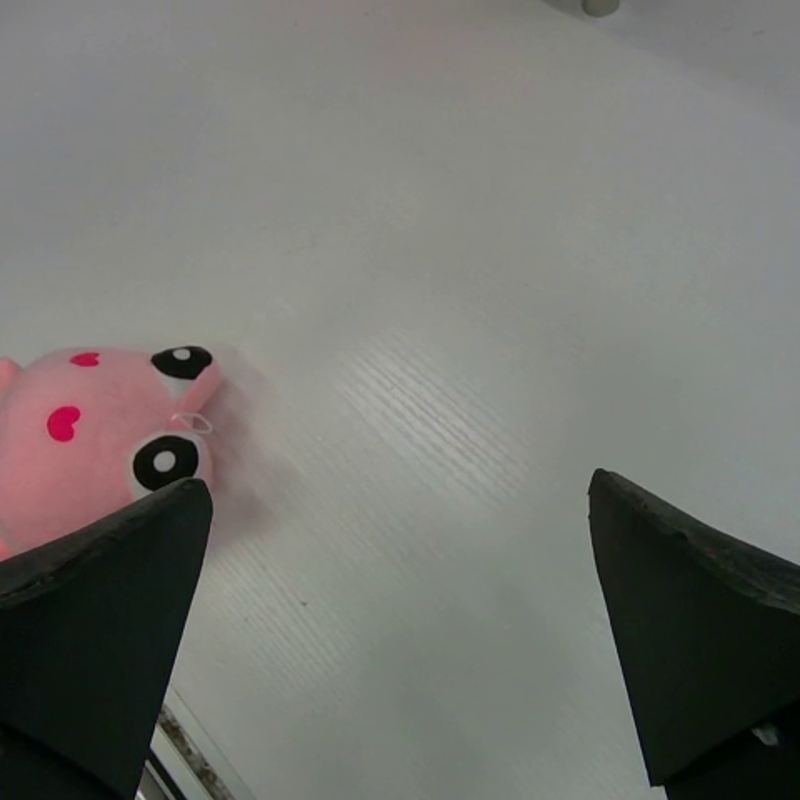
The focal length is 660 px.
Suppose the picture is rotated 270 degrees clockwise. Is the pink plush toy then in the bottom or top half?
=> bottom
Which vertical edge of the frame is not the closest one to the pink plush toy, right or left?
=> right
